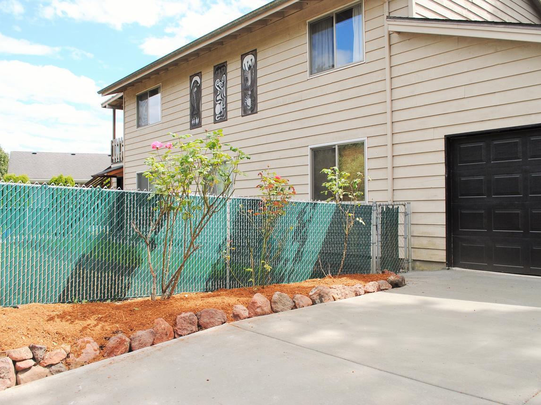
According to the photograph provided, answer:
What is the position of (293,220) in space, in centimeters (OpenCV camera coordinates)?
(34, 27, 605)

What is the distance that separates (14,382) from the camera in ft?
9.33

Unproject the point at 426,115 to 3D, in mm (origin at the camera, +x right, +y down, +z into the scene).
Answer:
(2809, -1574, 7325)

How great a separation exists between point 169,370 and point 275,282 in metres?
2.94

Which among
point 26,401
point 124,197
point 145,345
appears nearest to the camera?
point 26,401

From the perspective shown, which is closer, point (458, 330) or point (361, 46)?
point (458, 330)

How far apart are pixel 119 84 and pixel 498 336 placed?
1397 centimetres

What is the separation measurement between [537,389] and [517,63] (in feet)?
18.0

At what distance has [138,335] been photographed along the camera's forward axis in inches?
136

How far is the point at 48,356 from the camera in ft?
9.98

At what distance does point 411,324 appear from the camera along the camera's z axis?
160 inches

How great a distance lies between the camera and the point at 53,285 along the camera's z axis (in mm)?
4183

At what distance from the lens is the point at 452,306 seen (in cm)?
473

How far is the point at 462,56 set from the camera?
22.7 feet

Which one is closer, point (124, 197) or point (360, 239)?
point (124, 197)

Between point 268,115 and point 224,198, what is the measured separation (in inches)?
212

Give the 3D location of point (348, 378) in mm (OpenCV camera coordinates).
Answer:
(531, 1196, 2780)

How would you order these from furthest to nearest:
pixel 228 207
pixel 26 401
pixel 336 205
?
pixel 336 205
pixel 228 207
pixel 26 401

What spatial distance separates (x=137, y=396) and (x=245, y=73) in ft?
30.7

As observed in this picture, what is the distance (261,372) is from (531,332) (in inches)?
99.7

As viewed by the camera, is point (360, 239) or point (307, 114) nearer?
point (360, 239)

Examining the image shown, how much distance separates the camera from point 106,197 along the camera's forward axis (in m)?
4.56

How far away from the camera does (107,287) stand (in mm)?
4526
